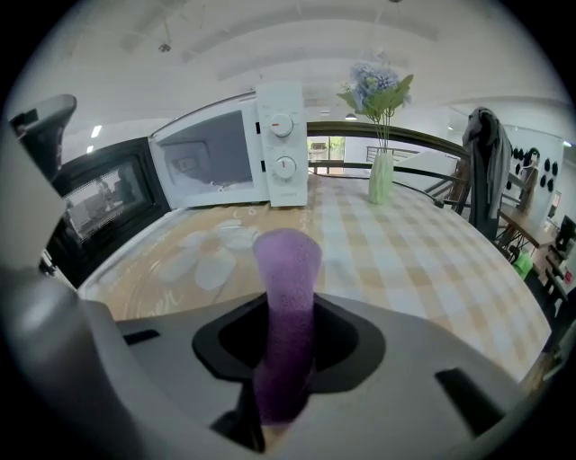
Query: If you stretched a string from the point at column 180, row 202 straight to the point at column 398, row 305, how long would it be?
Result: 52.0 centimeters
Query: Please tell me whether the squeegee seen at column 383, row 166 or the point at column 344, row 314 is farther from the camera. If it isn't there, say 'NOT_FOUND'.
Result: NOT_FOUND
